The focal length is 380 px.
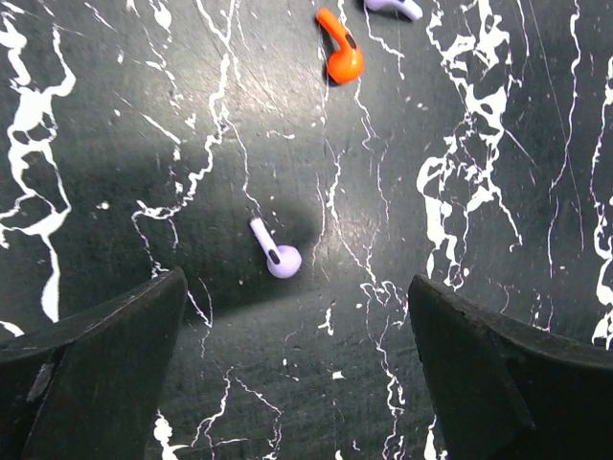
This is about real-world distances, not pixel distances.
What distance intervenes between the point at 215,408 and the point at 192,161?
128 millimetres

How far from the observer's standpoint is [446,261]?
220mm

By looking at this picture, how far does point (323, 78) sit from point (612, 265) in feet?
0.815

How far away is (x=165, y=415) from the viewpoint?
0.189 m

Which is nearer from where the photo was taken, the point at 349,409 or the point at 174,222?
the point at 174,222

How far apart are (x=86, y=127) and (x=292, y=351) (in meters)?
0.144

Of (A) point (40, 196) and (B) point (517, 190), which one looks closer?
(A) point (40, 196)

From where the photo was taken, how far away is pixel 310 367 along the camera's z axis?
20.8 cm

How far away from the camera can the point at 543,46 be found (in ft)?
0.682

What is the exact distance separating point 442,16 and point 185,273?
0.180 metres

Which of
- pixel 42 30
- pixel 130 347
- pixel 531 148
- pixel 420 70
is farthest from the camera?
pixel 531 148

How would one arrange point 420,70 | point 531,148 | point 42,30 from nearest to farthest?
1. point 42,30
2. point 420,70
3. point 531,148

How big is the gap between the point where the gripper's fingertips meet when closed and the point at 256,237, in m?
0.042

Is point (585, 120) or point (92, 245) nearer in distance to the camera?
point (92, 245)

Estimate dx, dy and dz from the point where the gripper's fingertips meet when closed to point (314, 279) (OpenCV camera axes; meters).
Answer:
(0.010, 0.006, 0.048)

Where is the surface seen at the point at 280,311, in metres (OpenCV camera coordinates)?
(-0.010, 0.041, 0.195)

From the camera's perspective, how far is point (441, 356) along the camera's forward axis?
113 mm

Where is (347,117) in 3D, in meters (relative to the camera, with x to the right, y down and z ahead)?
(0.023, -0.056, 0.183)

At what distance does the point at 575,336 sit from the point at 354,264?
192 millimetres

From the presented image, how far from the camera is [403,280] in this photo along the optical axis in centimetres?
21.4

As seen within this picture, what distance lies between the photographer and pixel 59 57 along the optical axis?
14.5 cm

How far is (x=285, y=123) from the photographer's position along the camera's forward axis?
6.91 inches

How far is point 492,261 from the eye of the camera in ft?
0.756

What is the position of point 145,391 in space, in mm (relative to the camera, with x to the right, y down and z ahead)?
(-46, 47, 111)

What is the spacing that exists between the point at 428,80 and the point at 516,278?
13.8 cm

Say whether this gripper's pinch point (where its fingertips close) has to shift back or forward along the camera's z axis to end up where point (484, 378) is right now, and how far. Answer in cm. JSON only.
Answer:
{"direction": "back", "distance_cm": 6.3}

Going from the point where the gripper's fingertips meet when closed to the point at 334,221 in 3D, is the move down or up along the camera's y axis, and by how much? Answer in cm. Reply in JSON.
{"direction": "up", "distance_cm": 2.4}
